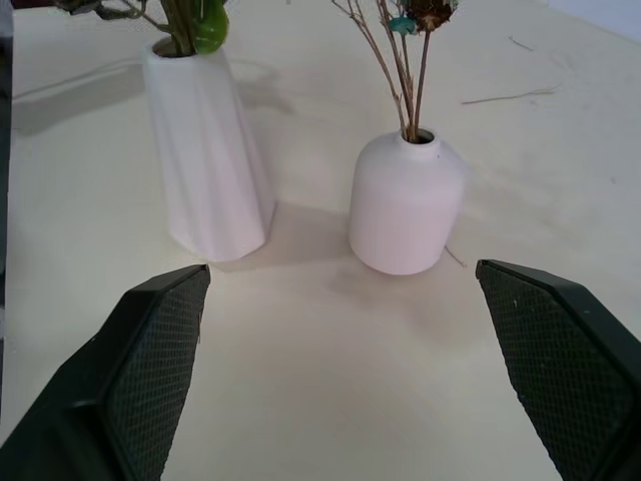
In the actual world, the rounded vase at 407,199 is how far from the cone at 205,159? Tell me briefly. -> roughly 0.115 metres
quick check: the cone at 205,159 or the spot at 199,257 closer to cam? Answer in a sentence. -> The cone at 205,159 is closest.
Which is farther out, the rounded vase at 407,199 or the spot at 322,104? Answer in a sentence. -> The spot at 322,104 is further away.
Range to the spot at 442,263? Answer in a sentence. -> It's roughly 0.279 metres from the lens.
